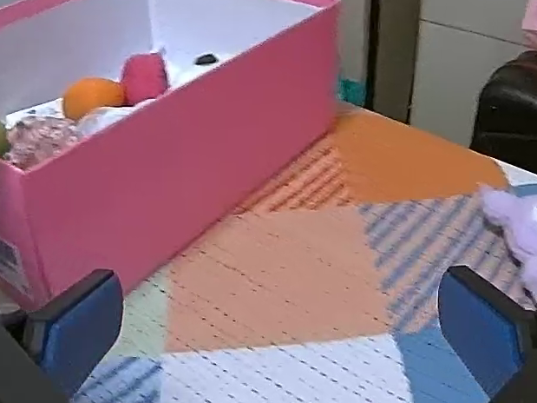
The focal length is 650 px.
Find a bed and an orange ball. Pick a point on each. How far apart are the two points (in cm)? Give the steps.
Bed: pixel (290, 227), depth ~ 42.0 cm
Orange ball: pixel (92, 97), depth ~ 46.8 cm
Offset across the image ~ 17.0 cm
Depth offset = 46.8 - 42.0 = 4.8 cm
Total distance = sqrt(offset across the image**2 + depth offset**2) = sqrt(17.0**2 + 4.8**2) = 17.7 cm
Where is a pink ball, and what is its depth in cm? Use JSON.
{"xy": [144, 75], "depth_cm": 49.9}
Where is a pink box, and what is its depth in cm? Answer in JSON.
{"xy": [151, 175], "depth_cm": 35.0}
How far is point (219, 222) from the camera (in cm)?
42.4
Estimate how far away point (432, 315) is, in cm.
35.2
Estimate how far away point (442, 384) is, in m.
0.308
